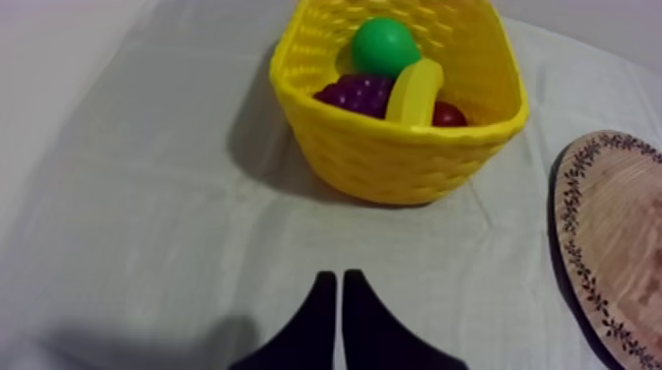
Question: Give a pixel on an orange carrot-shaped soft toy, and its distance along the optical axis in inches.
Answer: can't see any orange carrot-shaped soft toy

Question: Depth to the worktop located at 149,197, please. A rough figure will do.
Answer: approximately 12 inches

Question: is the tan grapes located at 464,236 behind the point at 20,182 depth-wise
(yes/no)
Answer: tan grapes not visible

